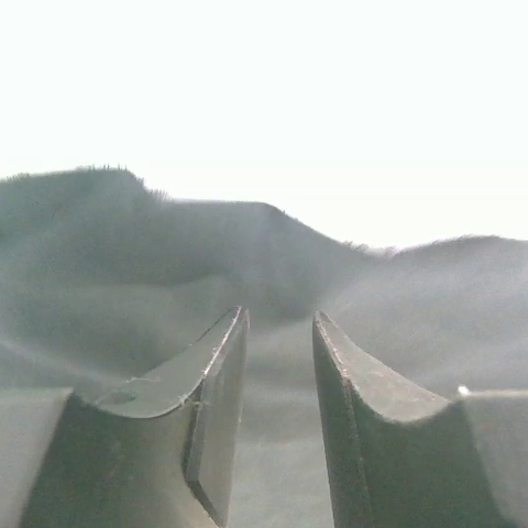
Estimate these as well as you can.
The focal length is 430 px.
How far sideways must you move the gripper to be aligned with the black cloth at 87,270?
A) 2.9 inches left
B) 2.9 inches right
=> A)
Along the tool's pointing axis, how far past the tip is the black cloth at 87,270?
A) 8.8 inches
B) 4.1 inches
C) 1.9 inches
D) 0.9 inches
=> D)
